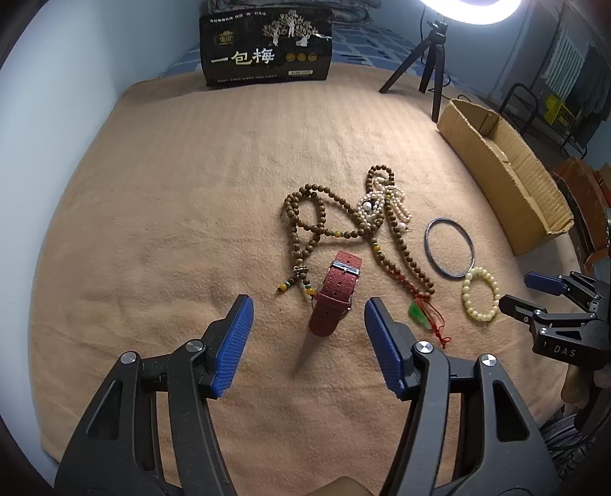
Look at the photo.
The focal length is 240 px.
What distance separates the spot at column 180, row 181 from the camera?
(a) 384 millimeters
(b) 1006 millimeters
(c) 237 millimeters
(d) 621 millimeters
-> c
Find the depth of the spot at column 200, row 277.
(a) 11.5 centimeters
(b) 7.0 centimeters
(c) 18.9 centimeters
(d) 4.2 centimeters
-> c
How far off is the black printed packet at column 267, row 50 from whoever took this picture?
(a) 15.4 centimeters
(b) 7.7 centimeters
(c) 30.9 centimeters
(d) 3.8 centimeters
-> c
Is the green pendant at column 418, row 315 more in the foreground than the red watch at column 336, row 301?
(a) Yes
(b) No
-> b
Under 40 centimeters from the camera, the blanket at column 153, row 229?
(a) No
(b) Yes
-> b
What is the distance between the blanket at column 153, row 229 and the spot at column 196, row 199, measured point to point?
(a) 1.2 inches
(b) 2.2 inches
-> b
